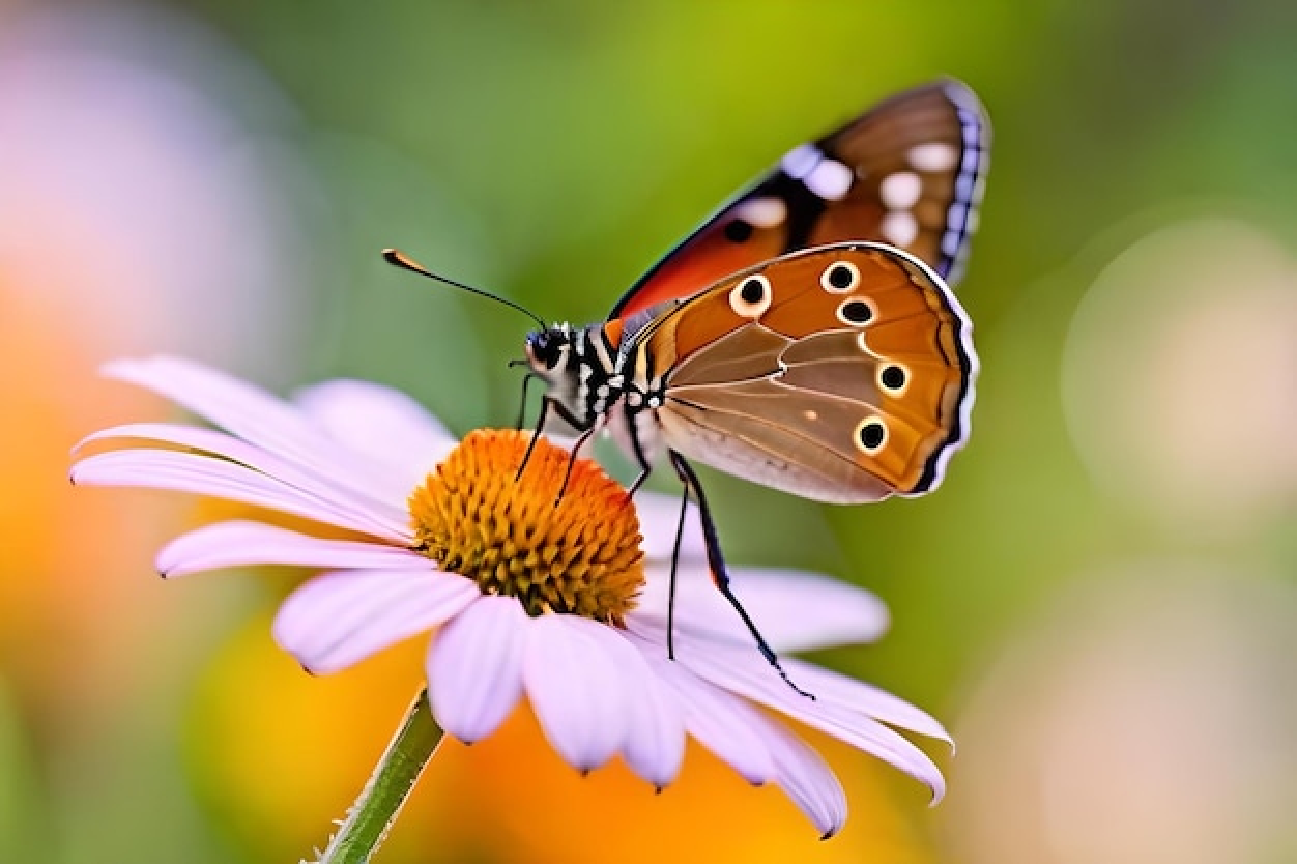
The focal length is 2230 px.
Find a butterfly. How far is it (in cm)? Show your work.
Pixel: (800, 322)
Edges: (635, 483), (987, 160)
Span in pixels = sqrt((987 - 635)**2 + (483 - 160)**2) = 478 px
Physical span ~ 5.0 cm
Distance = focal length * physical span / span in pixels = 2230 * 5.0 / 478 = 23.3 cm
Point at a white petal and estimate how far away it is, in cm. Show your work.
Pixel: (228, 487)
Edges: (83, 458), (407, 525)
Span in pixels = sqrt((407 - 83)**2 + (525 - 458)**2) = 331 px
Physical span ~ 3.0 cm
Distance = focal length * physical span / span in pixels = 2230 * 3.0 / 331 = 20.2 cm
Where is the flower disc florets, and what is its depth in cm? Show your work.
Pixel: (533, 527)
Edges: (427, 477), (643, 579)
Span in pixels = sqrt((643 - 427)**2 + (579 - 477)**2) = 239 px
Physical span ~ 2.3 cm
Distance = focal length * physical span / span in pixels = 2230 * 2.3 / 239 = 21.5 cm
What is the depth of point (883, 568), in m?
0.317
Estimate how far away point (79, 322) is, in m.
0.286
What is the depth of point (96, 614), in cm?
25.2
